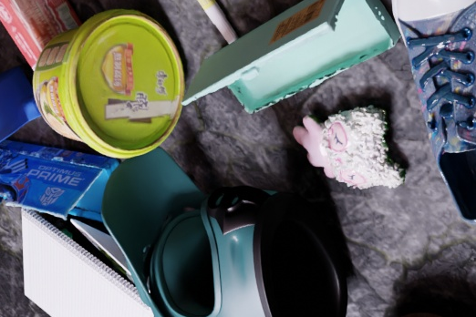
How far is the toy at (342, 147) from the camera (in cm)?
79.5
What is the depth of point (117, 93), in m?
0.81
